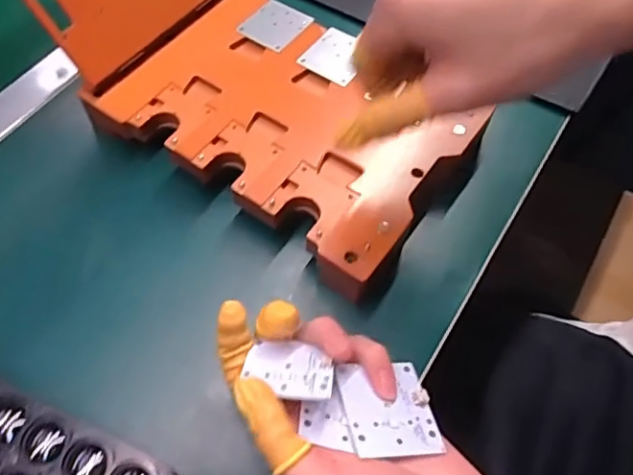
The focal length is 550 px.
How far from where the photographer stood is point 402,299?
391mm

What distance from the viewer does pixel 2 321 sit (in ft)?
1.130

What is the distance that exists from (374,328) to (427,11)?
216mm

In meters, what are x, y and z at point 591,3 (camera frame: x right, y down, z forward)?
(0.107, -0.093, 0.224)

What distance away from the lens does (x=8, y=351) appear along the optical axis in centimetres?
33.7

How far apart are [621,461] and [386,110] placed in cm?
34.2

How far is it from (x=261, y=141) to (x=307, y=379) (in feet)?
0.565

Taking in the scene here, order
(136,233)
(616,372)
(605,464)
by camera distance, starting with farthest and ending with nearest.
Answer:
(616,372), (605,464), (136,233)

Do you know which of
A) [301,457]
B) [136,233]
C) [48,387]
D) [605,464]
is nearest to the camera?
[301,457]

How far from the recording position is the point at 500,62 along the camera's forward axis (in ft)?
0.775

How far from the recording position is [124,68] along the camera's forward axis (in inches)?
15.25

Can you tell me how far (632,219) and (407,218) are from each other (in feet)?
2.580

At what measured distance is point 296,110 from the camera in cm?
38.7

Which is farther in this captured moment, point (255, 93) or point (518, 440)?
point (518, 440)

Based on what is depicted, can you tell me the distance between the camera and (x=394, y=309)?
0.390 m

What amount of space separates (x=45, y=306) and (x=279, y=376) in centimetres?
18.3

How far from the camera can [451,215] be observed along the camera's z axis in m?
0.401

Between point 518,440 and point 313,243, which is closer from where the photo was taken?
point 313,243

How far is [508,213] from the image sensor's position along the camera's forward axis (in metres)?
0.396

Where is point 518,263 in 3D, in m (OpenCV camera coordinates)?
(0.331, 0.039, 0.967)

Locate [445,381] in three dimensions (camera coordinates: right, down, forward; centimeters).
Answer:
(10.0, 11.3, 46.3)

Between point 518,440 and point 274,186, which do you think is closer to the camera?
point 274,186

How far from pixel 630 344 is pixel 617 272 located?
0.471 meters
